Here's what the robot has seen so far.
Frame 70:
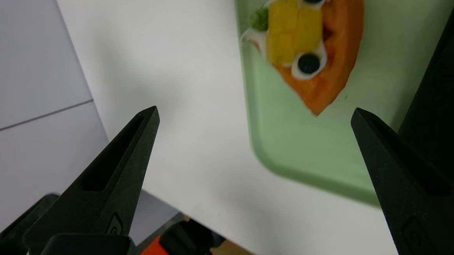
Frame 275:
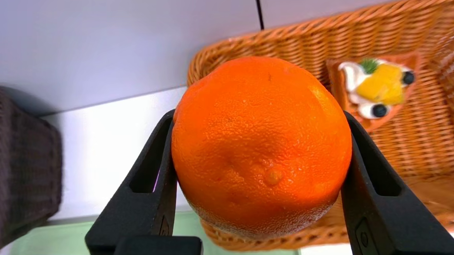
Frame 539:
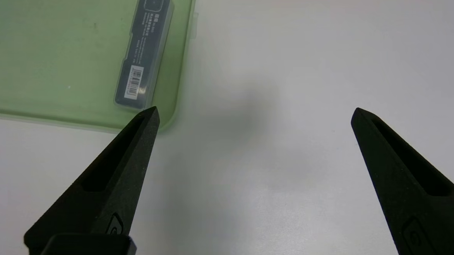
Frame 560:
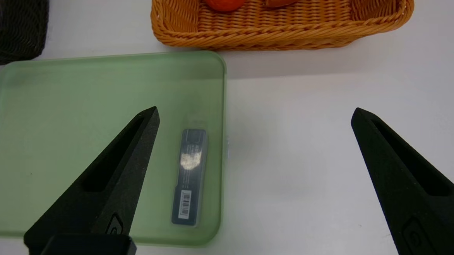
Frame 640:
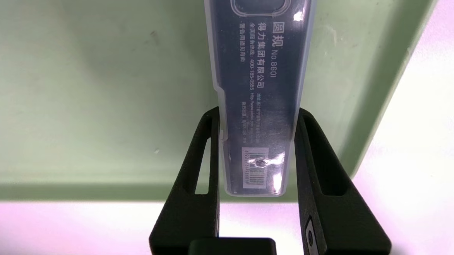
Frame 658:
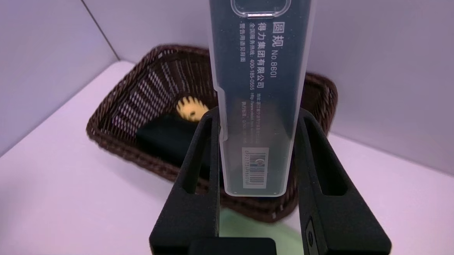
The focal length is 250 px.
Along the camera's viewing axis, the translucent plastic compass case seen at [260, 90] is 9.7 cm out.
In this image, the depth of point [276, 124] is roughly 10.7 cm.
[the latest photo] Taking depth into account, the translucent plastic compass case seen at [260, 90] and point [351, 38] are 22.0 cm apart.
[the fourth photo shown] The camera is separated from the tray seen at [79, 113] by 38.6 cm.
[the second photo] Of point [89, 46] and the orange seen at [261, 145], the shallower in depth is the orange seen at [261, 145].
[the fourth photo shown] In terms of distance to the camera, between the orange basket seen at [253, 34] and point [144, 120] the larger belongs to the orange basket seen at [253, 34].
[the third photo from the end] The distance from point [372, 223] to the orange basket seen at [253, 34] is 26.0 cm.
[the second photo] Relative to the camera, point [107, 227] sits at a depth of 6.9 cm.
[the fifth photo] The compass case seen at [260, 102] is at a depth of 10.0 cm.
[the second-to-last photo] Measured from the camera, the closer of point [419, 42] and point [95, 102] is point [419, 42].
